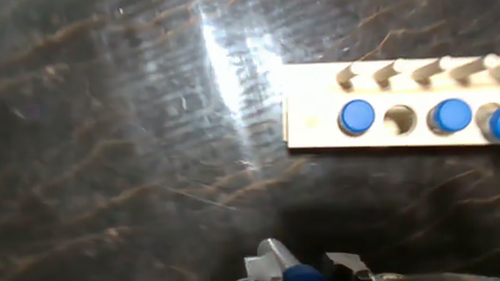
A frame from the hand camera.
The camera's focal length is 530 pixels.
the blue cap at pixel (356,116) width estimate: 2.2 centimeters
